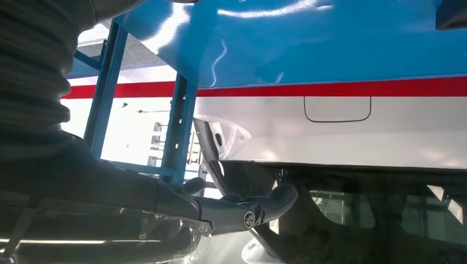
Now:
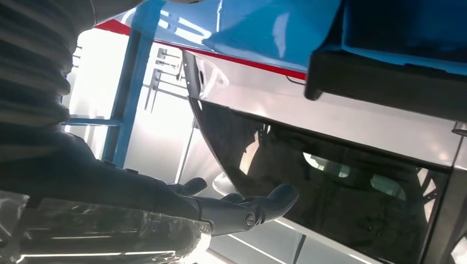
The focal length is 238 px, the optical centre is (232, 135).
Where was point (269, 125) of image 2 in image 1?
[300, 169]
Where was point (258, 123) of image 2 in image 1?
[288, 169]
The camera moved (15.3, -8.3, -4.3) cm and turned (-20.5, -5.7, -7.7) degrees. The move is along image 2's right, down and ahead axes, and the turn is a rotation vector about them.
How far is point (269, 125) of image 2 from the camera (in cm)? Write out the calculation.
In image 1: (300, 169)
Lens distortion: small
Corrected for the turn = (300, 169) rotated by (20.5, 5.7, 7.7) degrees = (328, 94)
Disparity in x = 328 - 269 = 59 px
Pixels from centre = 328 - 232 = 96 px
Depth = (focal length * move right - pixels from centre * move ahead) / disparity = (238 * 15.3 - 96 * (-4.3)) / 59 = (3641.4 - (-412.8)) / 59 = 4054.2 / 59 = 68.7 cm
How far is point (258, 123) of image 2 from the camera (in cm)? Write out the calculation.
In image 1: (288, 169)
Lens distortion: small
Corrected for the turn = (288, 169) rotated by (20.5, 5.7, 7.7) degrees = (315, 92)
Disparity in x = 315 - 258 = 57 px
Pixels from centre = 315 - 232 = 83 px
Depth = (focal length * move right - pixels from centre * move ahead) / disparity = (238 * 15.3 - 83 * (-4.3)) / 57 = (3641.4 - (-356.9)) / 57 = 3998.3 / 57 = 70.1 cm
